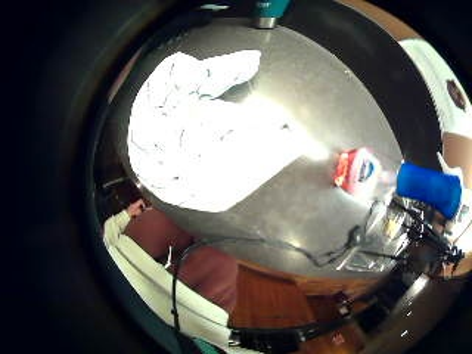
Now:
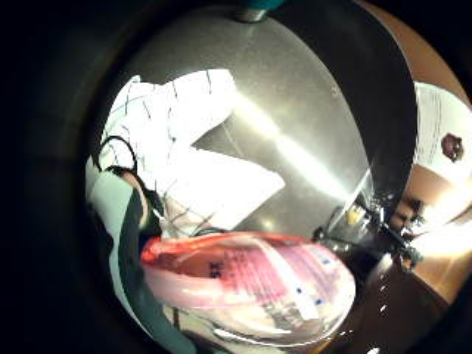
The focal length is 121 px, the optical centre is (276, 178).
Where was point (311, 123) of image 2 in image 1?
[332, 94]
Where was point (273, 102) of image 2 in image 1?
[293, 75]
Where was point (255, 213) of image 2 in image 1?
[277, 181]
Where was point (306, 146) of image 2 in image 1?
[330, 114]
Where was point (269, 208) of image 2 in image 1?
[294, 179]
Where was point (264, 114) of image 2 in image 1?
[286, 82]
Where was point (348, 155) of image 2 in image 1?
[378, 135]
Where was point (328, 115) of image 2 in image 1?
[347, 91]
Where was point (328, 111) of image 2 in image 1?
[346, 87]
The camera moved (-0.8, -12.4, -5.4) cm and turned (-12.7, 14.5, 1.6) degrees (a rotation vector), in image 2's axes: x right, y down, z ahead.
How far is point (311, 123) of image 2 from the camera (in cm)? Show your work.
Match in image 1: (332, 94)
Lens distortion: too large to triangulate
Estimated depth ≈ 25.3 cm
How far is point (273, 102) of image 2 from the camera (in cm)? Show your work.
Match in image 1: (293, 75)
Lens distortion: too large to triangulate
Estimated depth ≈ 20.4 cm
